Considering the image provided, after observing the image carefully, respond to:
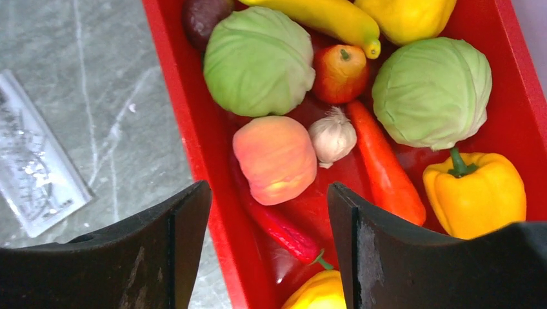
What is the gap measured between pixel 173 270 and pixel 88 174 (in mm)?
279

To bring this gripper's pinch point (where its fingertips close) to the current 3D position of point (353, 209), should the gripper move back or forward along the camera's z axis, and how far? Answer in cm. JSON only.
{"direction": "back", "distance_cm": 5.2}

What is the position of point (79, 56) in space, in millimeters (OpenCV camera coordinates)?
(-227, -109, 314)

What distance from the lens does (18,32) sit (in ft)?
1.04

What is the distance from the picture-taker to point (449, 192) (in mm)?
243

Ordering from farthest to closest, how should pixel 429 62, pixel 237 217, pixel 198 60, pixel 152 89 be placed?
pixel 152 89, pixel 198 60, pixel 237 217, pixel 429 62

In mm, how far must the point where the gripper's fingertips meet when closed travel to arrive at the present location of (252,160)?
84

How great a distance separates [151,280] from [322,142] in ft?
0.67

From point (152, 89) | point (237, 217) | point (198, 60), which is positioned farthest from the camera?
point (152, 89)

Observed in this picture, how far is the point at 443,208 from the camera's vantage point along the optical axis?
255mm

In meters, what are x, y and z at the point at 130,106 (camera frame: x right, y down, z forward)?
(-0.166, -0.052, 0.312)

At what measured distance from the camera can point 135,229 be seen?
8.1cm

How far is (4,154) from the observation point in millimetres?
311

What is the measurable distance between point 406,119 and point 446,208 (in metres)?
0.09

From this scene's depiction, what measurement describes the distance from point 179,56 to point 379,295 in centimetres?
23.7

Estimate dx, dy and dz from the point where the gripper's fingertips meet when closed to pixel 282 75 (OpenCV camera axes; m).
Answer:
(0.009, -0.081, 0.074)

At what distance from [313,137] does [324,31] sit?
0.361ft

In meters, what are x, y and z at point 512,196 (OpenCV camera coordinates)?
(0.193, 0.036, 0.228)

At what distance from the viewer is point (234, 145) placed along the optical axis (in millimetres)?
246

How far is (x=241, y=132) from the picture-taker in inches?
9.59

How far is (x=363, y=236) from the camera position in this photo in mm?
85

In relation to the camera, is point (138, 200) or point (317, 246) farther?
point (138, 200)

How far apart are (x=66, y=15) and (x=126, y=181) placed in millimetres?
203

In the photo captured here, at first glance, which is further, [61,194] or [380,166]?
[61,194]

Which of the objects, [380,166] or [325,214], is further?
[325,214]

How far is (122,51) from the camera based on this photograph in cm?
31.3

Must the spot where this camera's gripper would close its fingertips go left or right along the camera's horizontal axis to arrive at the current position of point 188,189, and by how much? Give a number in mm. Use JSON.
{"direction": "left", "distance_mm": 35}
